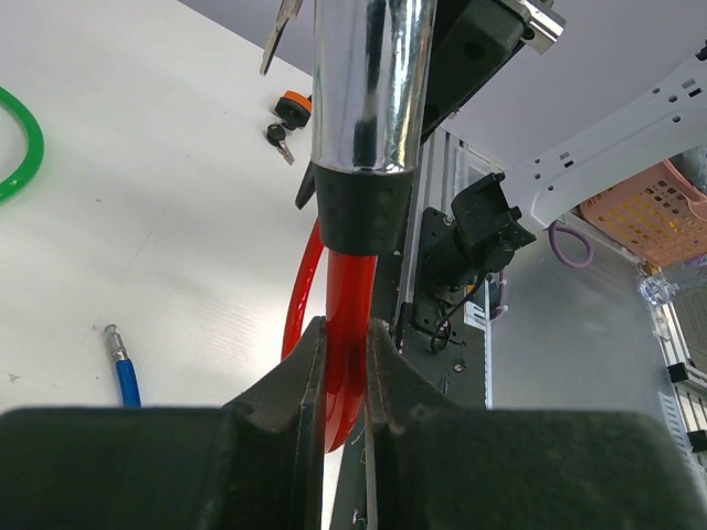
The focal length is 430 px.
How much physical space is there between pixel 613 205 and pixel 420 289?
49.7 cm

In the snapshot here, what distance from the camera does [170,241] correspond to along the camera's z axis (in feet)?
1.372

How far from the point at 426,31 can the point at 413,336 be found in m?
0.434

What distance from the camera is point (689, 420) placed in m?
0.673

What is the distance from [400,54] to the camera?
0.267 feet

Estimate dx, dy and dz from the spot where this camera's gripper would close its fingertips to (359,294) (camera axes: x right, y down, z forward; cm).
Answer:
(0.5, -1.3, -3.7)

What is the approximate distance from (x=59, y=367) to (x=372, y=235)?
33.3cm

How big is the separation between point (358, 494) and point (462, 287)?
275 mm

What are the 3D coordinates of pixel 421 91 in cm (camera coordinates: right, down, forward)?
(1.4, -3.7, 8.9)

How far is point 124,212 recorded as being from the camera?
0.411 metres

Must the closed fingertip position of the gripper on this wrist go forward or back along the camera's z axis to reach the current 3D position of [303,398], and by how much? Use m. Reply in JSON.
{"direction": "back", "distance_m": 0.070}

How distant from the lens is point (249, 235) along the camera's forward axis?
18.26 inches

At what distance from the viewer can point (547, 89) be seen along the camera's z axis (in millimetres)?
668

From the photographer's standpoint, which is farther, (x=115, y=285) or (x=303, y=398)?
(x=115, y=285)

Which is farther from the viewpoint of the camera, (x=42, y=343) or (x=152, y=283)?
(x=152, y=283)

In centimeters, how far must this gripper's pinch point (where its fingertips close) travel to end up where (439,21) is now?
11.5

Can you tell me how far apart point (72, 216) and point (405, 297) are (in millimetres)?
357

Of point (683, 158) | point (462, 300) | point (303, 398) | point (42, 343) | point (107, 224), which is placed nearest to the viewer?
point (303, 398)

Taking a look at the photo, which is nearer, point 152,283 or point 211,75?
point 152,283

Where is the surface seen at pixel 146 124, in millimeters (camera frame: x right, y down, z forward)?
(-234, -164, 475)

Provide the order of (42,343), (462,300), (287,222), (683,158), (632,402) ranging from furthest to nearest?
(683,158), (632,402), (462,300), (287,222), (42,343)

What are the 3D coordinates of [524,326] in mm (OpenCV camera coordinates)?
(235, 77, 599)

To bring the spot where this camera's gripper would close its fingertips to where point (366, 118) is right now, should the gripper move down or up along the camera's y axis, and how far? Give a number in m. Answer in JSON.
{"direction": "up", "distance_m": 0.049}

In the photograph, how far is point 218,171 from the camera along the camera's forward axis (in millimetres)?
487

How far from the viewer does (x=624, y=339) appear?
2.295 ft

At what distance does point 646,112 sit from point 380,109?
38.9cm

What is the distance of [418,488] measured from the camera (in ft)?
0.102
